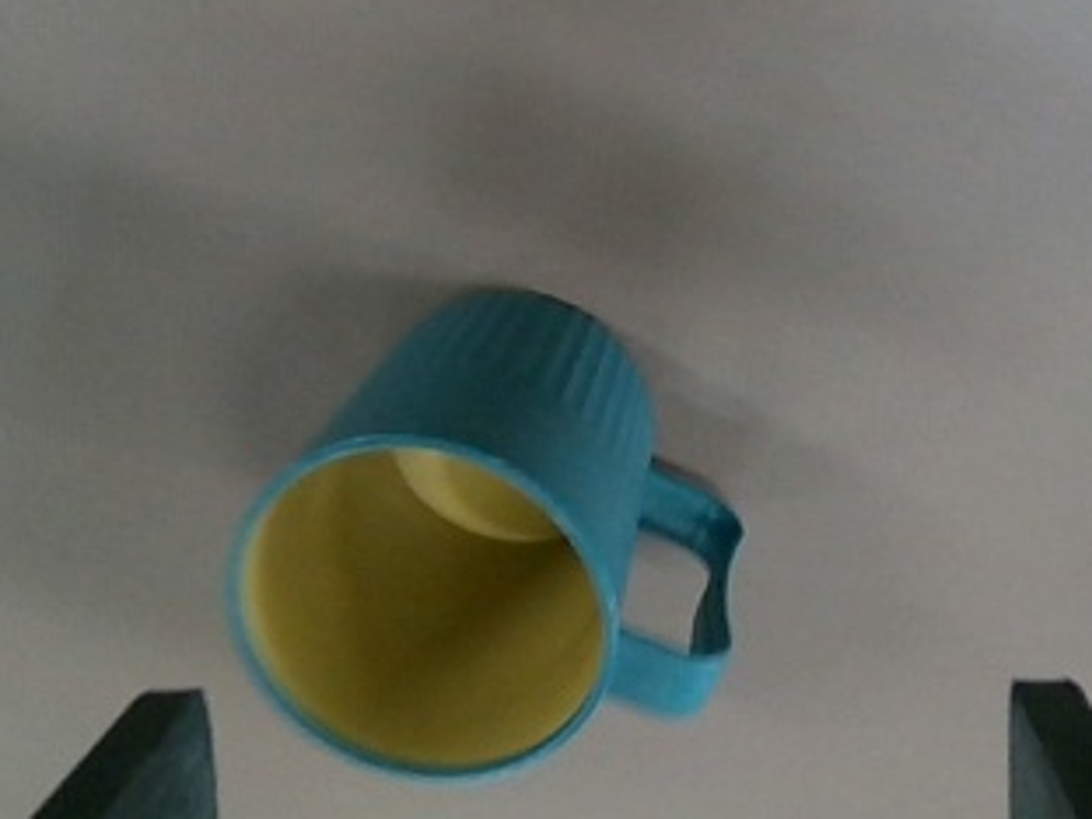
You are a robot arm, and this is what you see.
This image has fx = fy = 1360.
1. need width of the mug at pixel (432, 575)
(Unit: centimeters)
10.0 centimetres
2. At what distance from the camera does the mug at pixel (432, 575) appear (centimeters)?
34.9 centimetres
